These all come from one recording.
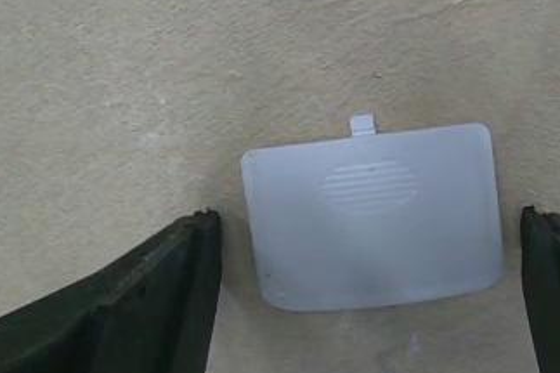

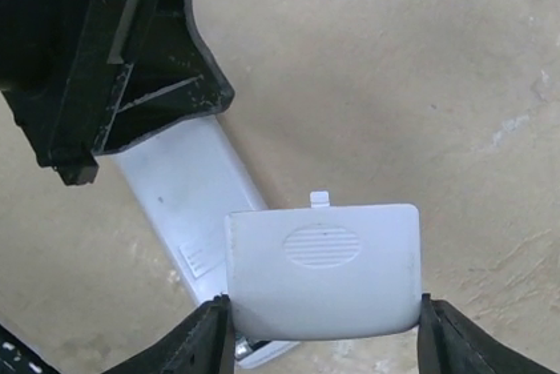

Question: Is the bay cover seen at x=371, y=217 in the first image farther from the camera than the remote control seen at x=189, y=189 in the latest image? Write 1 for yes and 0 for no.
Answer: 0

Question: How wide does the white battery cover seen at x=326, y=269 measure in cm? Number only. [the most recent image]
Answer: 4.7

